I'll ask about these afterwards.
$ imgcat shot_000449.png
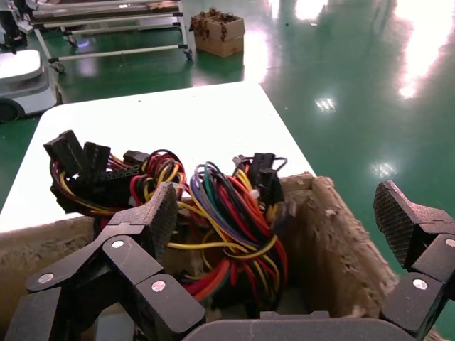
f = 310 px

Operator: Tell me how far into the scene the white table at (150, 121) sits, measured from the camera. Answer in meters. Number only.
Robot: 0.79
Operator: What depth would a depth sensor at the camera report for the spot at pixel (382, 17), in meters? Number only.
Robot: 3.43
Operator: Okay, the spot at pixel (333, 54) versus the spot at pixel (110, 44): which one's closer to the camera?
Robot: spot at pixel (333, 54)
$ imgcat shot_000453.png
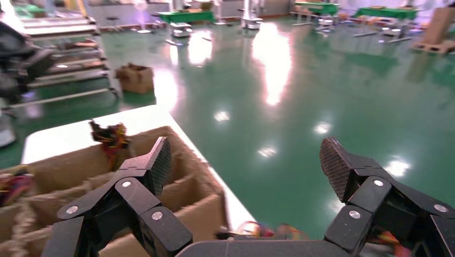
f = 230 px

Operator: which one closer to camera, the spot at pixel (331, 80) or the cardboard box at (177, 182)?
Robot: cardboard box at (177, 182)
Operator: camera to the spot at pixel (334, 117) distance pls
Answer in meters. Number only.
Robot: 2.64
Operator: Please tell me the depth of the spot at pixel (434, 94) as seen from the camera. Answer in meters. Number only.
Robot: 3.18
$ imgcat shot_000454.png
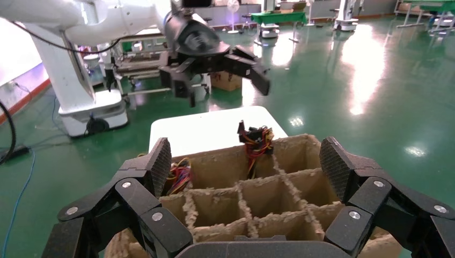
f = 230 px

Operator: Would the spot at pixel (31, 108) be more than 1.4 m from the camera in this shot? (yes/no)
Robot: Yes
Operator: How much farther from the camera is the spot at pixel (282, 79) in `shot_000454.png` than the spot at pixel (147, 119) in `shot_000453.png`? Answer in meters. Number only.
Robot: 2.43
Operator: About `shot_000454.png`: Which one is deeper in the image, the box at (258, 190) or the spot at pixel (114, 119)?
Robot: spot at pixel (114, 119)
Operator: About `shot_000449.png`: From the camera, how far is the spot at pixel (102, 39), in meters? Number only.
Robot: 3.26
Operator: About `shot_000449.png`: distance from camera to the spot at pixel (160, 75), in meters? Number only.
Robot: 2.61
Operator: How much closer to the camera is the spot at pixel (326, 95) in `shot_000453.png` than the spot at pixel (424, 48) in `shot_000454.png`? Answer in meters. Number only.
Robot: 1.53
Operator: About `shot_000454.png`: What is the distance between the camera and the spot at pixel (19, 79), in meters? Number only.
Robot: 3.27
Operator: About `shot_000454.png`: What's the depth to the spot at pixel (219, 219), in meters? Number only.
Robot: 0.44
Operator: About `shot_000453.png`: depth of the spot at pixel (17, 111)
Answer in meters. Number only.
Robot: 2.65
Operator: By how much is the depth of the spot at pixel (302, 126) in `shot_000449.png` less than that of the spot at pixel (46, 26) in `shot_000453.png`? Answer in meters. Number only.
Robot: 0.80
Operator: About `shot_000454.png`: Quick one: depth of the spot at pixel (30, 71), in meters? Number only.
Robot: 3.50
